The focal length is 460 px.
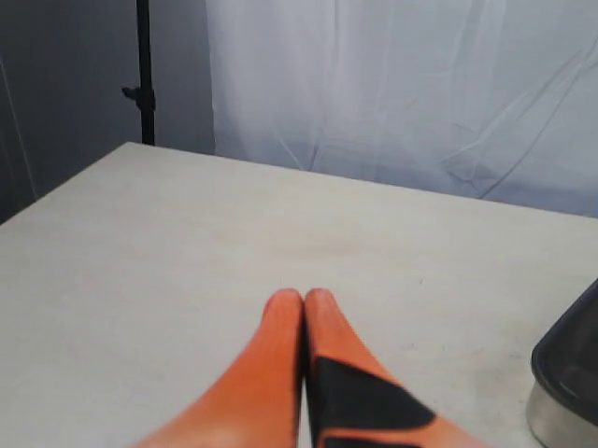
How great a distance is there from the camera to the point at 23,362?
1.274ft

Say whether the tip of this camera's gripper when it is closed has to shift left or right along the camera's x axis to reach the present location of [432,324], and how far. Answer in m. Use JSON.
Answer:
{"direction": "right", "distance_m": 0.134}

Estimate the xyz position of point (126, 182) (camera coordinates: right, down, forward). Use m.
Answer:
(-0.248, -0.030, 0.669)

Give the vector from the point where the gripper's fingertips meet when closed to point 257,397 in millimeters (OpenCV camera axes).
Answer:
(-8, -2, -49)

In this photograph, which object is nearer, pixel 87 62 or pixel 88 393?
pixel 88 393

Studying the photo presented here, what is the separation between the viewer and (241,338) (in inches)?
16.88

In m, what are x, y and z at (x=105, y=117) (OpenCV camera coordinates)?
(-0.501, -0.224, 1.205)

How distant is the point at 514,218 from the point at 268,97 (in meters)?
0.429

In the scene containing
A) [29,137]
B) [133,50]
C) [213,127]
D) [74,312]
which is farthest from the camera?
[29,137]

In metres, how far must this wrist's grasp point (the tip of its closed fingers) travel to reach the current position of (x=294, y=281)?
0.390

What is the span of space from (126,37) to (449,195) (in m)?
0.817

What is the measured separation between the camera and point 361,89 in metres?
0.737

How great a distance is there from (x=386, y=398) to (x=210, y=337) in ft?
1.248

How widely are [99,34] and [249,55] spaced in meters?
0.538

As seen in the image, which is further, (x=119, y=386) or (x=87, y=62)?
(x=87, y=62)

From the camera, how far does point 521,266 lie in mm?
568

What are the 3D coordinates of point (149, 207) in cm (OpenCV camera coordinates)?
(-19.7, 0.6, 61.4)

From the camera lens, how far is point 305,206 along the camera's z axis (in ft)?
2.133

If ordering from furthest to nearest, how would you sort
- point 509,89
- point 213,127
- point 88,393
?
point 213,127, point 509,89, point 88,393

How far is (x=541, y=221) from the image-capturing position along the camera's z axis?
67.4cm

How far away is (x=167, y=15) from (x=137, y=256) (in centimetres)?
43.1

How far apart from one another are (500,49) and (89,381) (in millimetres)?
654

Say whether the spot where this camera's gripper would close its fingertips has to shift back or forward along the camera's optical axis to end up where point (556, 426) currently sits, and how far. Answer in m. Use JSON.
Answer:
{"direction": "forward", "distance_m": 0.219}

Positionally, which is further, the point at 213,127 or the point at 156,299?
the point at 213,127

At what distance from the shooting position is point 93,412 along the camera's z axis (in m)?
0.355

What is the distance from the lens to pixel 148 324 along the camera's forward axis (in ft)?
1.429

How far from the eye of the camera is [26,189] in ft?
4.540
